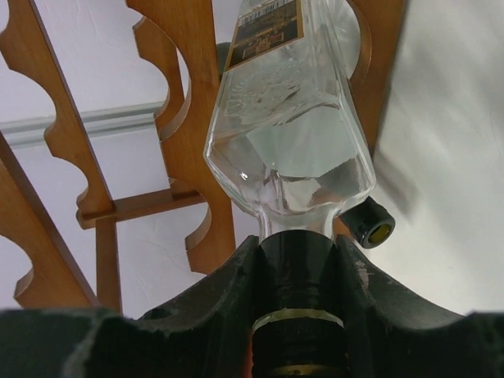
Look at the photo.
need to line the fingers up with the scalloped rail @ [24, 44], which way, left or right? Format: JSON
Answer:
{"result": "left"}
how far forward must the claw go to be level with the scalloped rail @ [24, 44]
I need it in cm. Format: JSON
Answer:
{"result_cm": 22.2}
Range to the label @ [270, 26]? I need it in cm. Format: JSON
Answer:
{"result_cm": 17.8}
